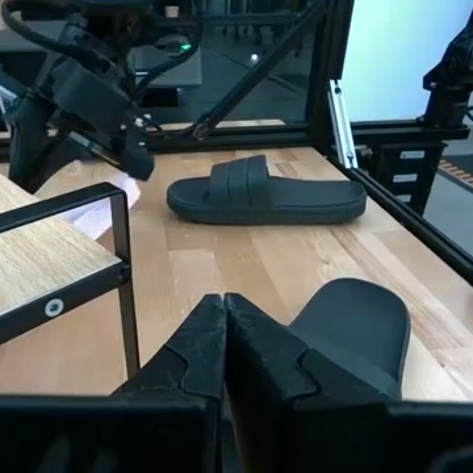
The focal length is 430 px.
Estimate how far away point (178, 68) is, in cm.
104.2
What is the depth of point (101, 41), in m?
0.34
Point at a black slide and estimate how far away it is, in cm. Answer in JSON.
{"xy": [238, 197], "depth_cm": 48.7}
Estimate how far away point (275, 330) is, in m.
0.08
